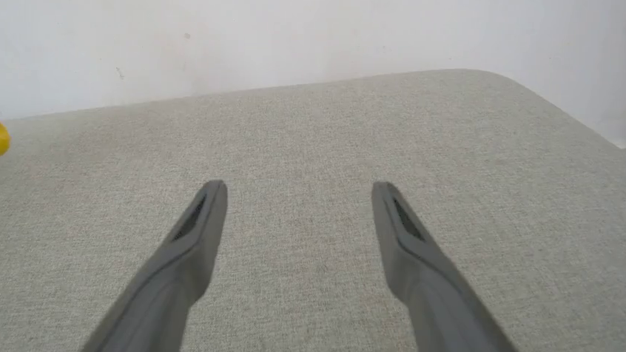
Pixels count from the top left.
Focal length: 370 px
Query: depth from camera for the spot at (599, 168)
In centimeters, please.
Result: about 29.7 centimeters
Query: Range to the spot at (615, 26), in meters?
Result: about 0.615 meters
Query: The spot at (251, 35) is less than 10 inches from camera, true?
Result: no
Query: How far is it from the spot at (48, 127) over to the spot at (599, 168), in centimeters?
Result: about 54.7 centimeters
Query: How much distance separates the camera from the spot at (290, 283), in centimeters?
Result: about 21.8 centimeters
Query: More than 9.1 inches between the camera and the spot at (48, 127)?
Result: yes
